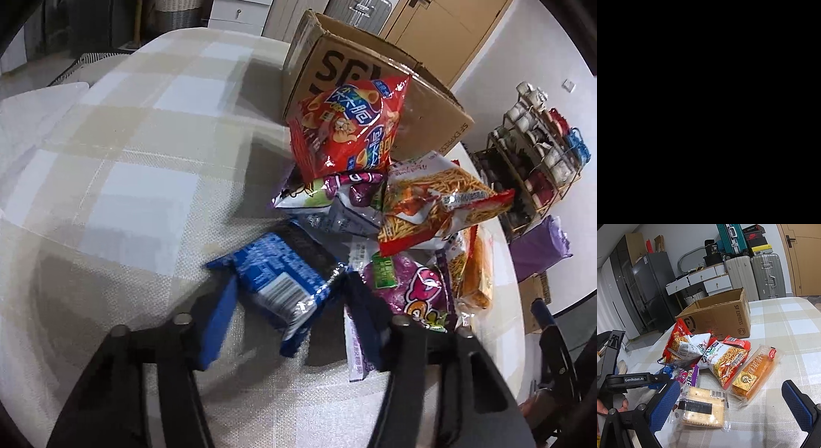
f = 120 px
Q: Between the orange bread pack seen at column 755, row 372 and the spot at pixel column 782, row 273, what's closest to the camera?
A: The orange bread pack seen at column 755, row 372, I think.
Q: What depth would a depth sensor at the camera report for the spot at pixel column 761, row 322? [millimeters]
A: It's roughly 382 mm from the lens.
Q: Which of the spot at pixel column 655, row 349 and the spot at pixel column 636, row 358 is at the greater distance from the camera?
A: The spot at pixel column 636, row 358 is further away.
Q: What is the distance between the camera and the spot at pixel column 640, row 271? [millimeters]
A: 1872 mm, roughly.
